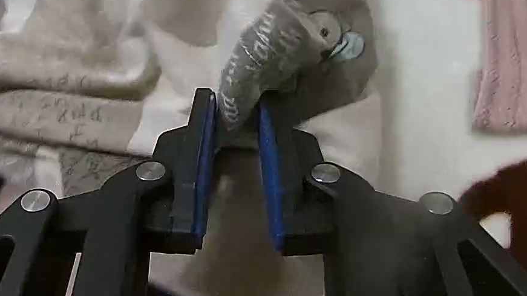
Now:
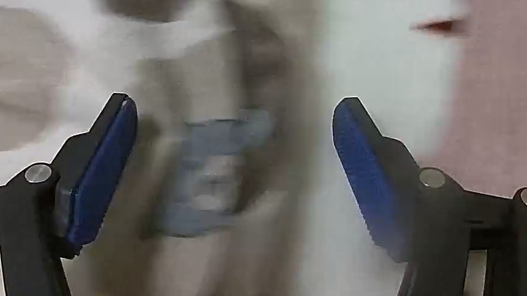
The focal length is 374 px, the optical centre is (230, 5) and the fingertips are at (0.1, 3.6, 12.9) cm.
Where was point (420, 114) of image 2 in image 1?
[466, 49]
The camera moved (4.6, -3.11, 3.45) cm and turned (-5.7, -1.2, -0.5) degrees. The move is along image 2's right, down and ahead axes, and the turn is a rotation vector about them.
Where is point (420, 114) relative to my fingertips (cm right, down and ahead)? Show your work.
Match in image 1: (466, 49)
Lens distortion: large, but it has little effect on this depth
Corrected for the turn = (466, 49) rotated by (5.7, 1.2, 0.5) degrees = (475, 14)
Parallax in y = 14 - 114 = -100 px
Pixels from centre = 14 - 5 = 9 px
Depth = (focal length * move down - pixels from centre * move ahead) / parallax = (374 * (-3.11) - 9 * 3.45) / (-100) = (-1163.14 - 31.05) / (-100) = -1194.19 / (-100) = 11.9 cm
Right of the camera ≈ 6.9 cm
Down from the camera ≈ 3.9 cm
From the fingertips = (right, down, depth) - fingertips = (6.9, 3.9, 11.9) - (0.1, 3.6, 12.9) = (6.8, 0.3, -1.0) cm
Is that point where the fingertips would close? no
